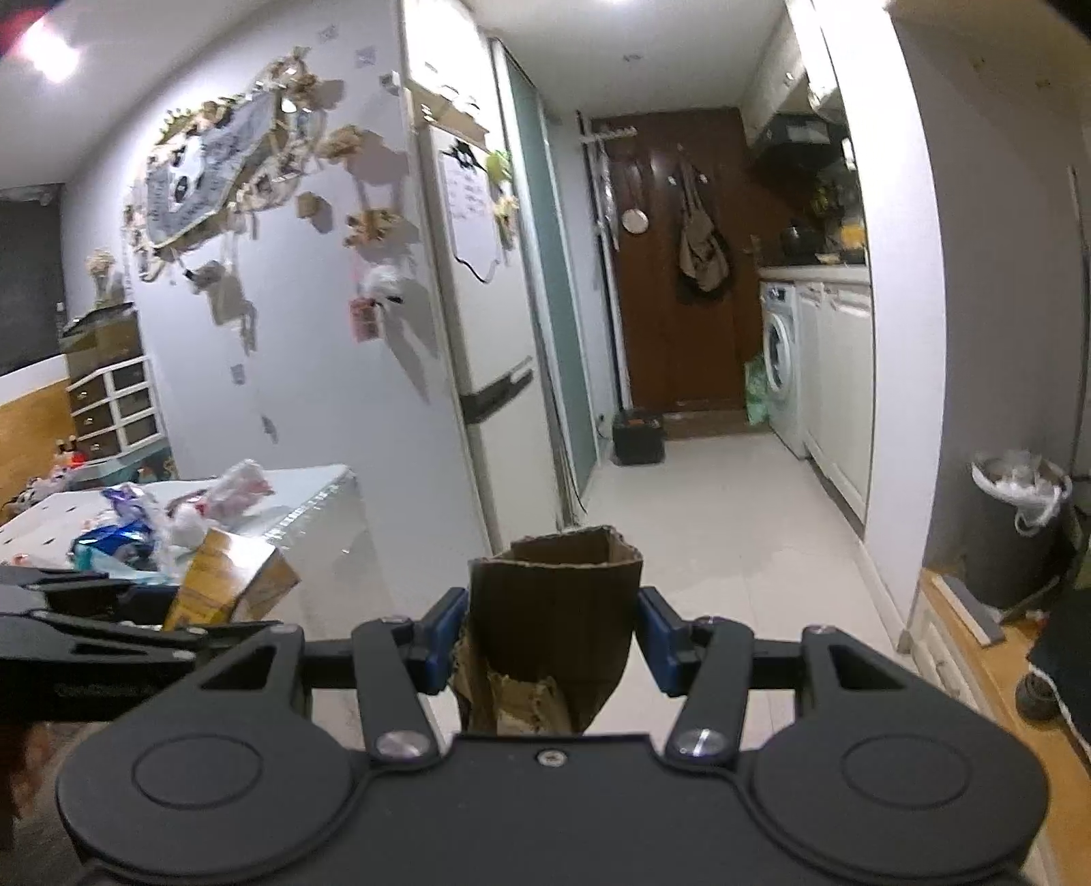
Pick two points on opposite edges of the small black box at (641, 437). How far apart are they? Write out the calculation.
Actual span ≈ 27.6 cm
Edge pixels: (611, 437), (665, 437)
Apparent span = 665 − 611 = 54 px
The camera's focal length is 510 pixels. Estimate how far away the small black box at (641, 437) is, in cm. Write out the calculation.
Distance from the camera = focal length × actual span / apparent span = 510 × 27.6 / 54 = 260.7 cm
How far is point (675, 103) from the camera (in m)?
2.360
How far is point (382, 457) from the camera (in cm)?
122.8
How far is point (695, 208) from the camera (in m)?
2.687
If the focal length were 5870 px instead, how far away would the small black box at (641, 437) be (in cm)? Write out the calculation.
Distance from the camera = focal length × actual span / apparent span = 5870 × 27.6 / 54 = 3000.2 cm
